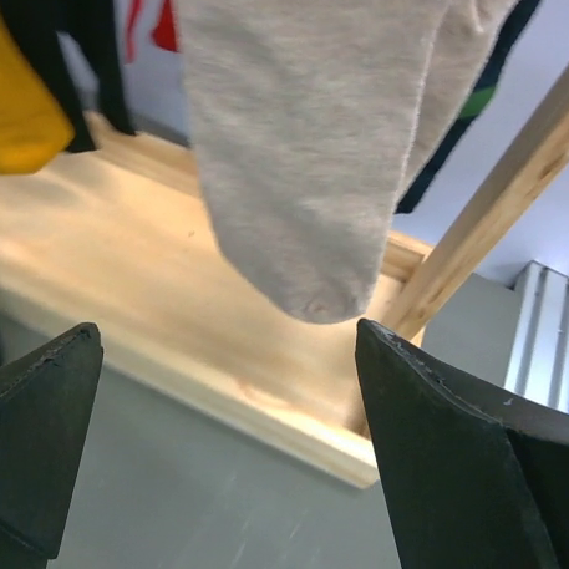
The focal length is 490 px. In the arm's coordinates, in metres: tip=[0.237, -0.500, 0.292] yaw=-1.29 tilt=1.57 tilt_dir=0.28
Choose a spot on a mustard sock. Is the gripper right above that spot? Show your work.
Mustard sock: pixel (1, 107)
Going straight down, the gripper lands at: (189, 530)
Gap right in the image ≈ -0.161 m
Gap up in the image ≈ 0.241 m
Image right, in the arm's axes = (cos(yaw), sin(yaw)) = (cos(-1.29), sin(-1.29)) = (0.277, -0.961)
Image up, in the arm's axes = (-sin(yaw), cos(yaw)) = (0.961, 0.277)
Move = gap right × image right + gap up × image up = -0.161 × (0.277, -0.961) + 0.241 × (0.961, 0.277) = (0.187, 0.221) m
Target = tip + move = (0.237, -0.500) + (0.187, 0.221) = (0.424, -0.279) m
Length of the move = √(0.187² + 0.221²) = 0.289 m
Lined up (within 0.02 m)? 0.289 ≥ 0.02, so no
